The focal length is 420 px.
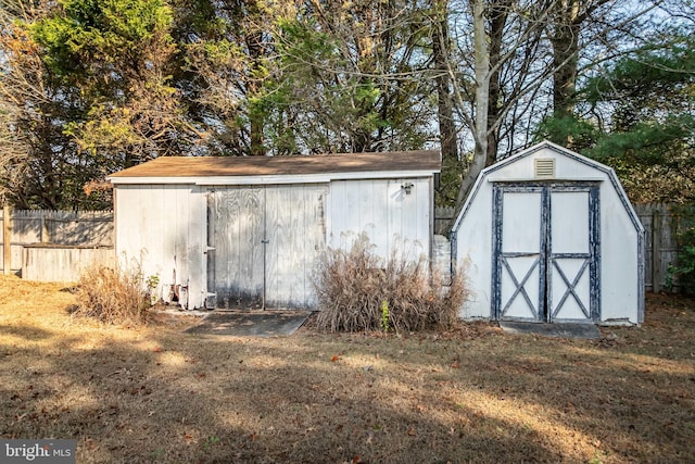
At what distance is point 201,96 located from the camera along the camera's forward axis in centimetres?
1149

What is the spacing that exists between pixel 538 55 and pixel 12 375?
11.7m

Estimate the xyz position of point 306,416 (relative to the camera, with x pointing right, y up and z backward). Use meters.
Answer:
(-0.30, -1.36, -3.13)

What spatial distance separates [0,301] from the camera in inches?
290

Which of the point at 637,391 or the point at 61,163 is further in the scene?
the point at 61,163

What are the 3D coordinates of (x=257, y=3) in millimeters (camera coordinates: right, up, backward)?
(-2158, 5494, -10211)

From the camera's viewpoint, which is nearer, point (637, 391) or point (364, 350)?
point (637, 391)

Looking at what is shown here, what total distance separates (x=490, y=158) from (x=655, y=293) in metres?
5.17

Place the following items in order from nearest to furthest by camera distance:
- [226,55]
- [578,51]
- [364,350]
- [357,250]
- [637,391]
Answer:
[637,391] < [364,350] < [357,250] < [578,51] < [226,55]

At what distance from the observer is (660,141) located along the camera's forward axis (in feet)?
24.6

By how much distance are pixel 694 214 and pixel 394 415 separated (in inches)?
308

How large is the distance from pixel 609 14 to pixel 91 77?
39.3 feet

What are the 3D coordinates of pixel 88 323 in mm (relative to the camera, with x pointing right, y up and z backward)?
(-3611, -1272, -5910)

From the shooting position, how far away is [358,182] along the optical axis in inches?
268

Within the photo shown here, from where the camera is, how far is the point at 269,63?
33.8 ft

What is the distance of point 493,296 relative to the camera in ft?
20.9

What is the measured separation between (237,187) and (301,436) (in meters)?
5.00

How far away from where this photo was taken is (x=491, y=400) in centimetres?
342

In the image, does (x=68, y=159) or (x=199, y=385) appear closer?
(x=199, y=385)

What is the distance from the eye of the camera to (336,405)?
10.9 ft

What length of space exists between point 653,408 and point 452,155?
923 cm

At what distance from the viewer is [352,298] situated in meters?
5.74

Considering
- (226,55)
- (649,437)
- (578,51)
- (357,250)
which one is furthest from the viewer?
(226,55)
